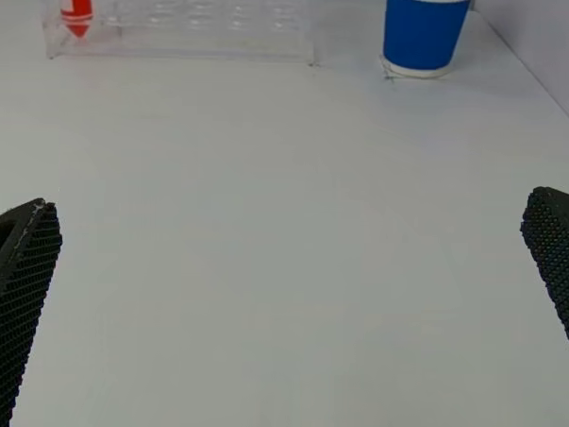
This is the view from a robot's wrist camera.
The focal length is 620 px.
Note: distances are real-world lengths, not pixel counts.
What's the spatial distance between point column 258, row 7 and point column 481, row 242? About 29.1 cm.
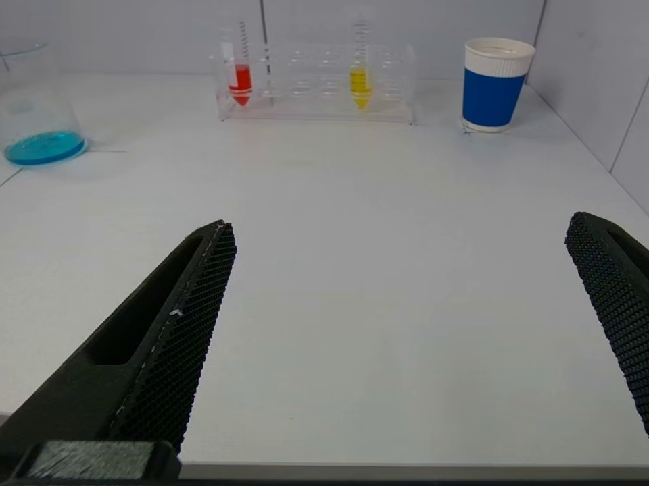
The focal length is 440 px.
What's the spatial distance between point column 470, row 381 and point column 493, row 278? About 9.6 cm.
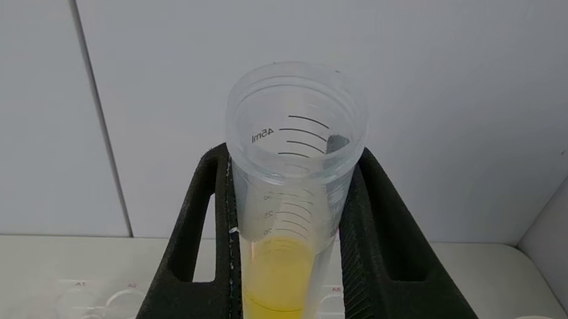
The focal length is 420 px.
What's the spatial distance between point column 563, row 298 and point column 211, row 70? About 37.3 cm.
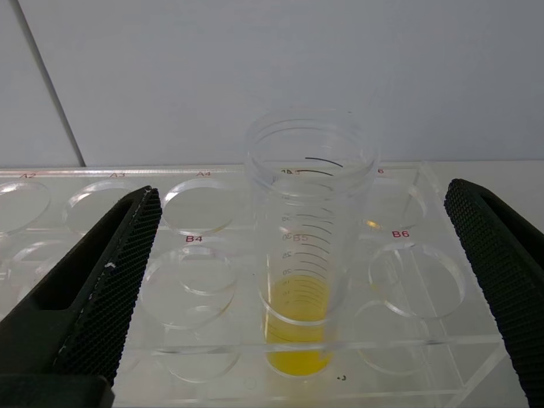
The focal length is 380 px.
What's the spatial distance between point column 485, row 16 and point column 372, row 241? About 14.7 cm.
